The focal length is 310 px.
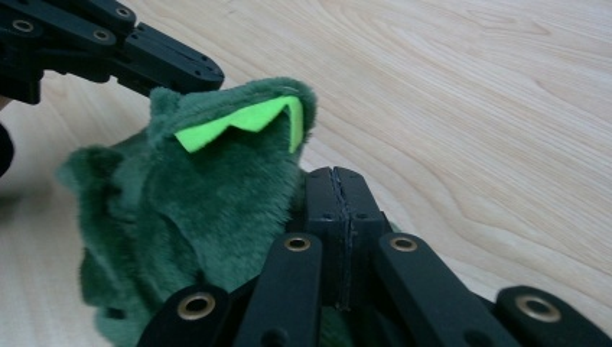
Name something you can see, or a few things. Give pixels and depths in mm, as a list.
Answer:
- cloth [218, 203]: 92 mm

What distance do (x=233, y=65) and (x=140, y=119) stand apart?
85 millimetres

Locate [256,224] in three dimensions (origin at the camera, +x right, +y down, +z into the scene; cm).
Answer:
(-1.4, 1.5, 8.9)

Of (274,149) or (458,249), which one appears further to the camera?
(458,249)

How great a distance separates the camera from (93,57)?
120 mm

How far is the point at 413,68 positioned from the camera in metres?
0.223

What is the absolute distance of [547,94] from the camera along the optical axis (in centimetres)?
19.0

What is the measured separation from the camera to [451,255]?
0.147m

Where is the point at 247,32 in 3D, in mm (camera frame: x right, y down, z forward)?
(-53, -130, 289)

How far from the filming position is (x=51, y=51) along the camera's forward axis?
0.364 ft

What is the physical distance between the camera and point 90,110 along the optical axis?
264 millimetres

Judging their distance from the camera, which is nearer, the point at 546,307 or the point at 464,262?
the point at 546,307

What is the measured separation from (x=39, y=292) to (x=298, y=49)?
0.237 metres

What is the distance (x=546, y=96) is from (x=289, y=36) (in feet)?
0.639

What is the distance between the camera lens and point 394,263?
0.209 feet

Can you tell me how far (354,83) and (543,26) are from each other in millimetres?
142

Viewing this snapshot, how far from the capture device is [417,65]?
0.224 meters

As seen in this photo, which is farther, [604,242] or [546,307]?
[604,242]
